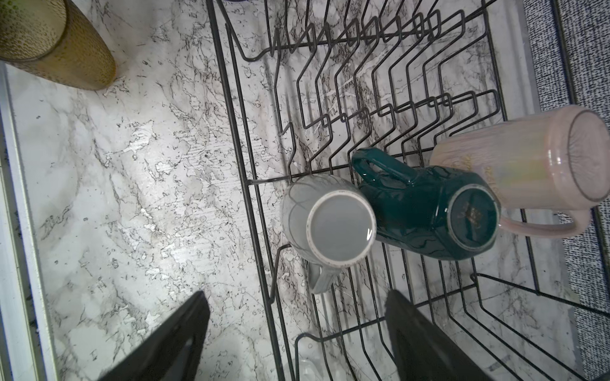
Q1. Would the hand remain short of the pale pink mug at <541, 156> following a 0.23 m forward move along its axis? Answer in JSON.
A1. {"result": false}

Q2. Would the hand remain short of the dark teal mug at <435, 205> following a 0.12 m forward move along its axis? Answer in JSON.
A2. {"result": false}

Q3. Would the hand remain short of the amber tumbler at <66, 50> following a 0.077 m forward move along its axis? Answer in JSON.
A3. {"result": true}

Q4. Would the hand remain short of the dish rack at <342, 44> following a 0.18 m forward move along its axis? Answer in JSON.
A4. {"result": true}

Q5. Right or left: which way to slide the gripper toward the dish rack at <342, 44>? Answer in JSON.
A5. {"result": "right"}

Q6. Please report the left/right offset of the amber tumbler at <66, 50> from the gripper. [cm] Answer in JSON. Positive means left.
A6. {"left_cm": 19.0}

